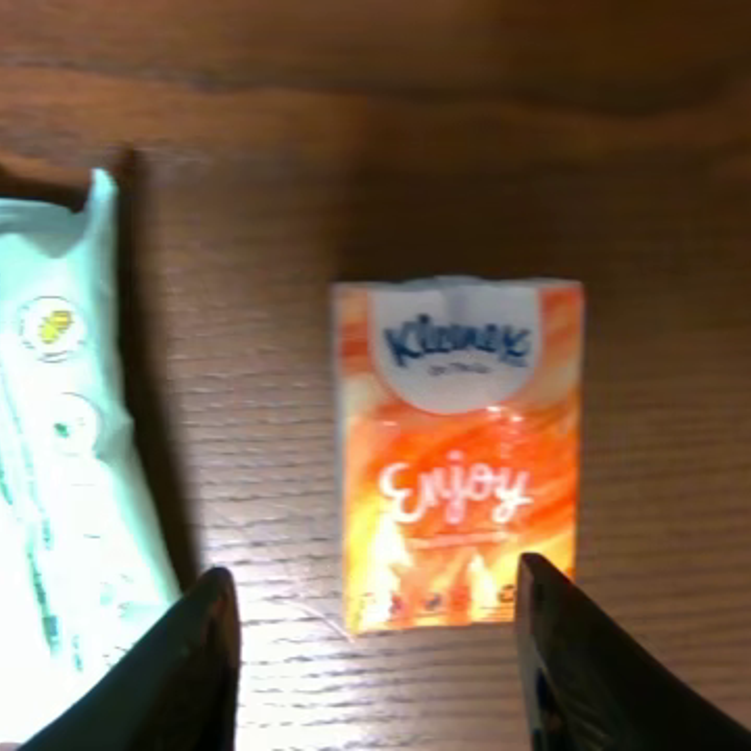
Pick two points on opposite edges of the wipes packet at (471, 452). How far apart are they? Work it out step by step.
Physical size ≈ 4.6 cm
Edges: (341, 456), (577, 449)
Apparent size = √((577 − 341)² + (456 − 449)²) = 236 px
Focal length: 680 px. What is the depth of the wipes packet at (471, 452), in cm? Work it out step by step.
Depth = focal length × physical size / apparent size = 680 × 4.6 / 236 = 13.3 cm
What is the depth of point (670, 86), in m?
0.16
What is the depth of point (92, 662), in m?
0.14
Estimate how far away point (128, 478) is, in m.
0.14
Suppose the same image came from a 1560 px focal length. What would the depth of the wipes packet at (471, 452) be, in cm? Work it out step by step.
Depth = focal length × physical size / apparent size = 1560 × 4.6 / 236 = 30.4 cm
